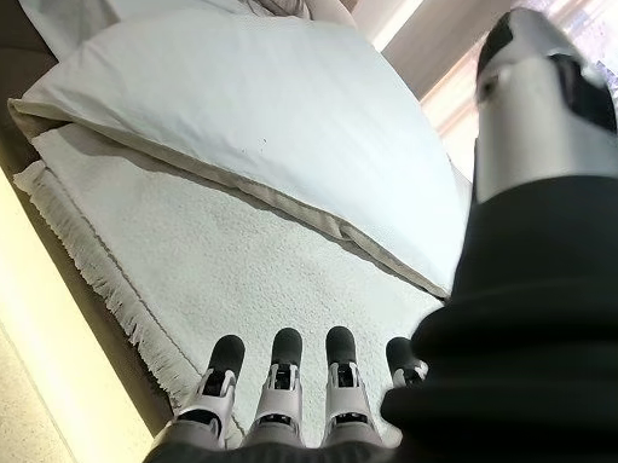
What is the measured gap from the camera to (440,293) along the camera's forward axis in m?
0.630

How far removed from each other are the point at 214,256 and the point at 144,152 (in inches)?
7.76

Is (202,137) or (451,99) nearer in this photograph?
(202,137)

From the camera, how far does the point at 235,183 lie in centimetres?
56.0

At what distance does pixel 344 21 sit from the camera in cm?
190.4

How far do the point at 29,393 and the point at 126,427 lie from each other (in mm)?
163

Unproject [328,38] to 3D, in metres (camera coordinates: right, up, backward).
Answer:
(0.053, 0.519, -1.029)

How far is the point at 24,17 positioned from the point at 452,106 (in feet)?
10.680

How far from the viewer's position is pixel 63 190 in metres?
0.553

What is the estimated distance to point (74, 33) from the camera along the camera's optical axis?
0.762m

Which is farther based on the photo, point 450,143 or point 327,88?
point 450,143

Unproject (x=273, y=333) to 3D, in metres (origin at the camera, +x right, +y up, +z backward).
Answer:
(-0.047, -0.136, -0.496)

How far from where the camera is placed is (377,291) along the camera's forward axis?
564 mm

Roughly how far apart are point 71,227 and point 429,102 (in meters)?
3.469

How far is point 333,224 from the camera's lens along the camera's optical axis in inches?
22.34

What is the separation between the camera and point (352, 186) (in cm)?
62.5

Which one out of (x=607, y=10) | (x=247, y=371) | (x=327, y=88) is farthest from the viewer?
(x=607, y=10)

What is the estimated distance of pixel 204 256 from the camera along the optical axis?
0.531 metres

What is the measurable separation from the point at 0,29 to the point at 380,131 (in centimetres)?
78.8

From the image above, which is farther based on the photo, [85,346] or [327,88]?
[327,88]

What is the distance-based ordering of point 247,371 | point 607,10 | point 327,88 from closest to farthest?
point 247,371, point 327,88, point 607,10

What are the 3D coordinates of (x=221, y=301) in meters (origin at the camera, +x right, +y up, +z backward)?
(-0.119, -0.096, -0.506)

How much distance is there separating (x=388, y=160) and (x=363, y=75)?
0.301 meters
